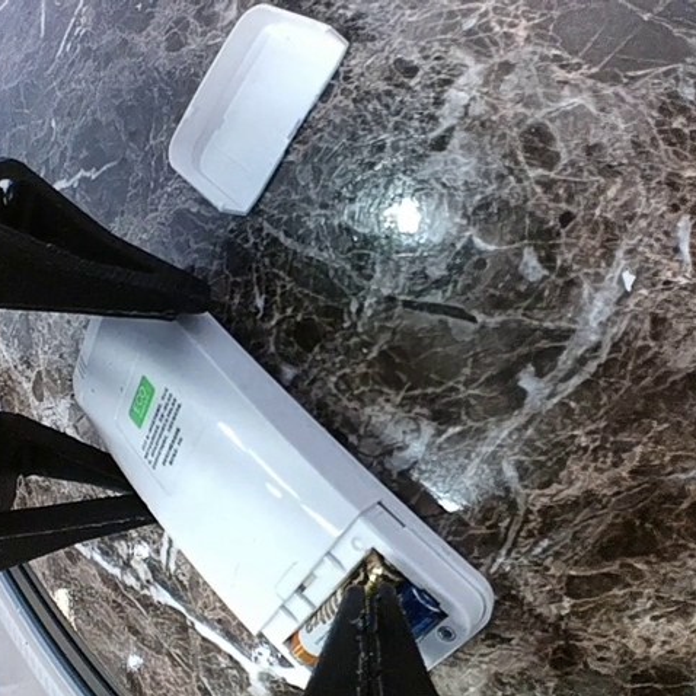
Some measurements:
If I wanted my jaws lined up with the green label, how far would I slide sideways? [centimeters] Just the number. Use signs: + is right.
-6
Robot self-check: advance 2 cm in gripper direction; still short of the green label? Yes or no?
yes
